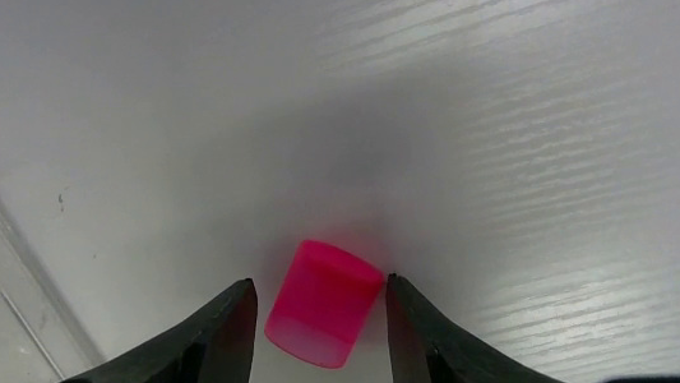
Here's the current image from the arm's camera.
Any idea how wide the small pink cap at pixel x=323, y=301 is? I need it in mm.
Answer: 27 millimetres
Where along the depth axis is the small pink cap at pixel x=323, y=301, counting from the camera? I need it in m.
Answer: 0.147 metres
